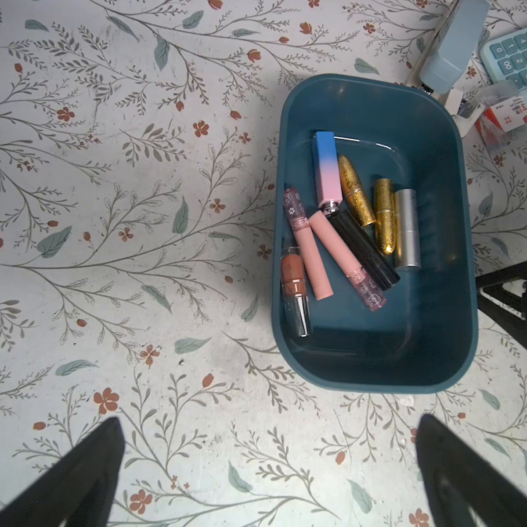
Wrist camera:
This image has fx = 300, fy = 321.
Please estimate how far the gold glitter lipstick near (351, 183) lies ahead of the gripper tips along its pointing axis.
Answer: 230 millimetres
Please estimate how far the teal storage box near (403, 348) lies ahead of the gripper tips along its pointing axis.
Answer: 156 millimetres
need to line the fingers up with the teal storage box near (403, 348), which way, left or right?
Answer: right
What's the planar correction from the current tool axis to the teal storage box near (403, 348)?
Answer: 131 millimetres to the right, then 108 millimetres down
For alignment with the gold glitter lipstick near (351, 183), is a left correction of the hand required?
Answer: nope
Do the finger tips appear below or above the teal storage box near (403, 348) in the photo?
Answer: below
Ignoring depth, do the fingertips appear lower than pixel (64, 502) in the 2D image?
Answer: nope
